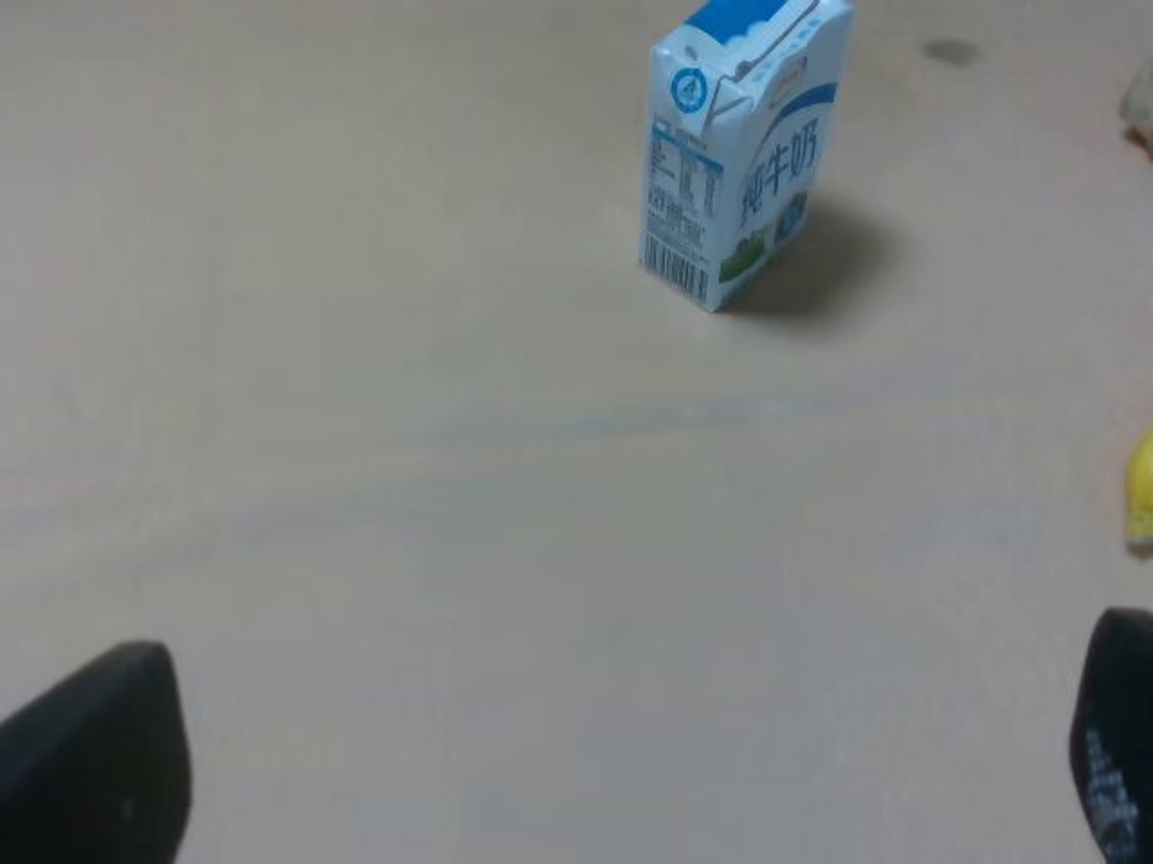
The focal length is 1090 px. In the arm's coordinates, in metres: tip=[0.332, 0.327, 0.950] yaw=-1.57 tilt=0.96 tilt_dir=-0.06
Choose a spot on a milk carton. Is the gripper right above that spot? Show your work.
Milk carton: pixel (743, 80)
Spot straight below the gripper: below the image
Gap right in the image ~ 0.059 m
Gap up in the image ~ 0.248 m
Image right, in the arm's axes = (cos(yaw), sin(yaw)) = (cos(-1.57), sin(-1.57)) = (0.001, -1.000)
Image up, in the arm's axes = (-sin(yaw), cos(yaw)) = (1.000, 0.001)
Move = gap right * image right + gap up * image up = 0.059 * (0.001, -1.000) + 0.248 * (1.000, 0.001) = (0.248, -0.059) m
Goal = tip + move = (0.332, 0.327) + (0.248, -0.059) = (0.580, 0.268) m
Length of the move = sqrt(0.248**2 + (-0.059)**2) = 0.255 m
Lined up (within 0.02 m)? 0.255 >= 0.02, so no
